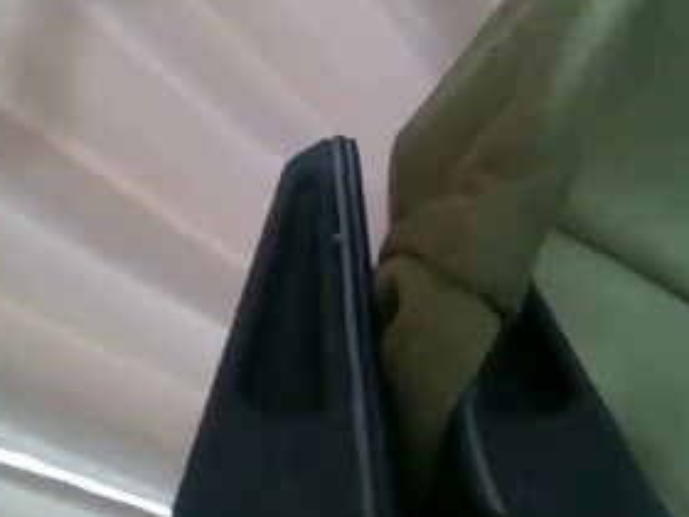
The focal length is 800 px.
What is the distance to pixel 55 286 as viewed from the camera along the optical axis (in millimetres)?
726

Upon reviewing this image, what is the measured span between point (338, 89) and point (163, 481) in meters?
0.477

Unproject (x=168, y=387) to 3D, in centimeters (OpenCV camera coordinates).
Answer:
(-19.0, 13.8, 85.9)

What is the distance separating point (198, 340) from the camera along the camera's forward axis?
0.859m

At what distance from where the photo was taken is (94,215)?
2.418 ft

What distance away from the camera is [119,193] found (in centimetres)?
75.6

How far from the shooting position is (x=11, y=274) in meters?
0.695

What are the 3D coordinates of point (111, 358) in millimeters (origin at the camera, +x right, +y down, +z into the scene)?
(-235, 100, 800)

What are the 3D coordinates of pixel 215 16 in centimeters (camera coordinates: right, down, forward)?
(-12.9, -24.2, 77.5)

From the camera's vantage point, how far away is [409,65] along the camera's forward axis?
981mm

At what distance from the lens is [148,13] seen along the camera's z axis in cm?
71.9

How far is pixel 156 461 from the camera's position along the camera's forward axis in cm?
86.4

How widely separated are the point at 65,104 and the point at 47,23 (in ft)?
0.239

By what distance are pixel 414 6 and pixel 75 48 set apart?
45.1cm

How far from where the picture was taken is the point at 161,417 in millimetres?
865

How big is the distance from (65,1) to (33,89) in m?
0.081
